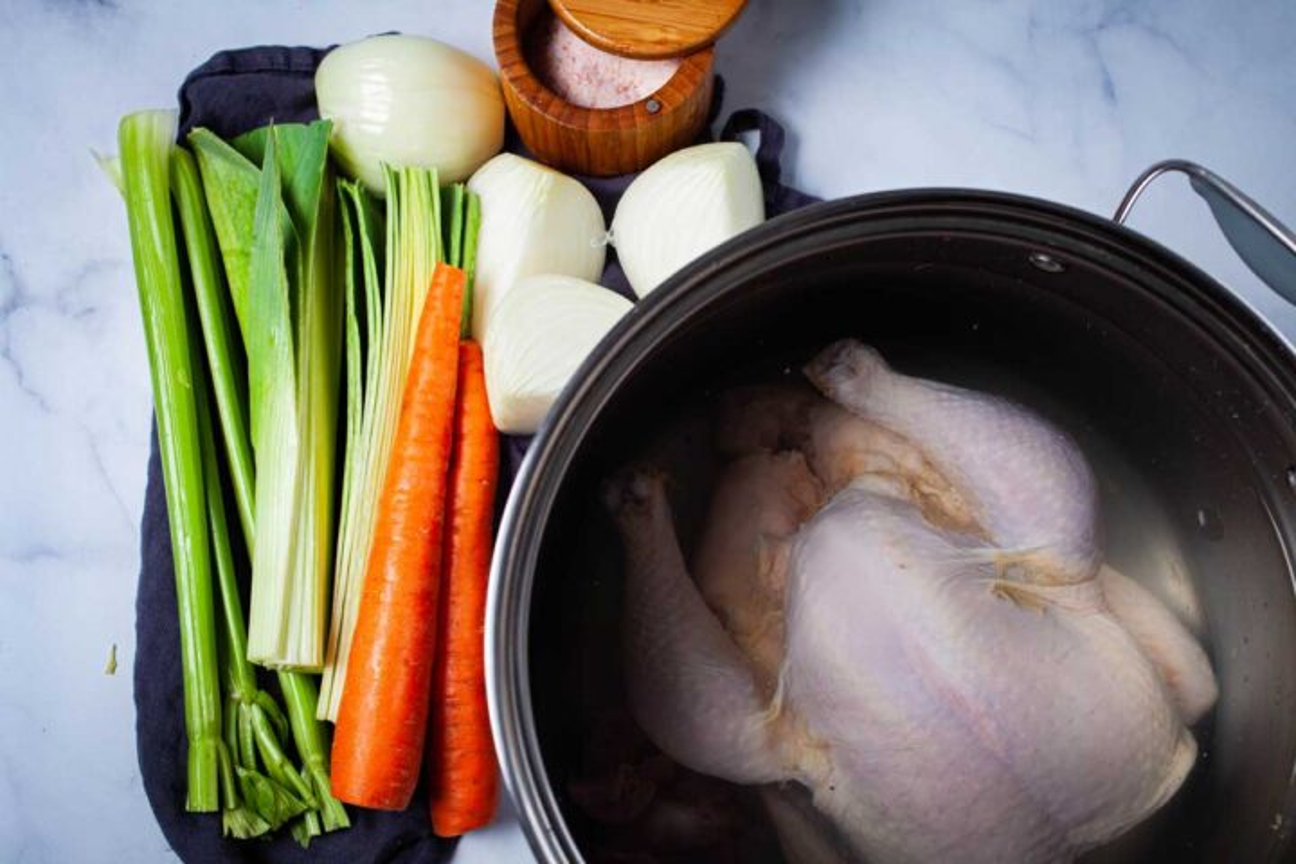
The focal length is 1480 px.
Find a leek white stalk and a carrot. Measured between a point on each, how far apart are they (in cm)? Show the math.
Leek white stalk: at (294, 398), depth ≈ 63.8 cm
Carrot: at (404, 578), depth ≈ 63.0 cm
Difference across the image ≈ 9.1 cm
Depth difference = 63.8 - 63.0 = 0.8 cm
Straight-line distance = √(difference across the image² + depth difference²) = √(9.1² + 0.8²) = 9.1 cm
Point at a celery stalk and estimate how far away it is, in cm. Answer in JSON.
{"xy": [177, 436], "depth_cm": 64.7}
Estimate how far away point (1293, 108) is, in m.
0.736
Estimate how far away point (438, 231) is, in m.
0.659
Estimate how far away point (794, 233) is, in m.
0.544
